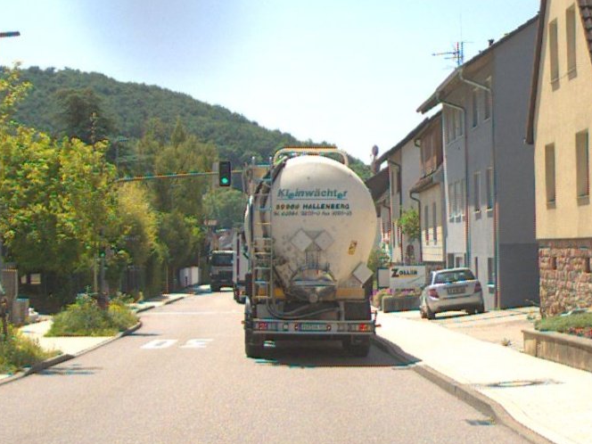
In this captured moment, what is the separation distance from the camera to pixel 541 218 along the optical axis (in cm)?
3667

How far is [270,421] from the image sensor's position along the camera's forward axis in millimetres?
15441

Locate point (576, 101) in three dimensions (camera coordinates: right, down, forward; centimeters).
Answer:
(624, -257, 3177)

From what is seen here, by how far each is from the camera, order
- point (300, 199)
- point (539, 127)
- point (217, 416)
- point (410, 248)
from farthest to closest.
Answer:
point (410, 248), point (539, 127), point (300, 199), point (217, 416)

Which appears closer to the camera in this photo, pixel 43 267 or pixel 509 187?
pixel 509 187

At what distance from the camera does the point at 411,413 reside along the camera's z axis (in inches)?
639

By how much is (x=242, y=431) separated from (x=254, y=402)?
361cm

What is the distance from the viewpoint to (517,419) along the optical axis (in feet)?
49.3

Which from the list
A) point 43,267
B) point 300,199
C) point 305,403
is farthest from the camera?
point 43,267

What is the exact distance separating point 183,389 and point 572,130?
1509 cm

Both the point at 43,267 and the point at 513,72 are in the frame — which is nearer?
the point at 513,72

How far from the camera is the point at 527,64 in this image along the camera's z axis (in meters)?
44.2

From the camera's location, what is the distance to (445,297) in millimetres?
43284

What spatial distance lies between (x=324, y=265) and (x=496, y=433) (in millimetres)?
12819

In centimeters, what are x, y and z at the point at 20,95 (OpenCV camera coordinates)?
(-506, -222, 2719)

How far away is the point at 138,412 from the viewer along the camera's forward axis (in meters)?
16.7

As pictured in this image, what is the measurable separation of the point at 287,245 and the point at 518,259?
18.7 metres

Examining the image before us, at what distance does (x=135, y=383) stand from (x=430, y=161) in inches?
1640

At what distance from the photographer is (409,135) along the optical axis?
77.3m

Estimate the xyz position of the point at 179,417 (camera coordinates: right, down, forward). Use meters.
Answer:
(-1.28, 2.06, 15.99)

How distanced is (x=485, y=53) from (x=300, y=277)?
19224mm

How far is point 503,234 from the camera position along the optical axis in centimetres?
4406

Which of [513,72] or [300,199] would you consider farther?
[513,72]
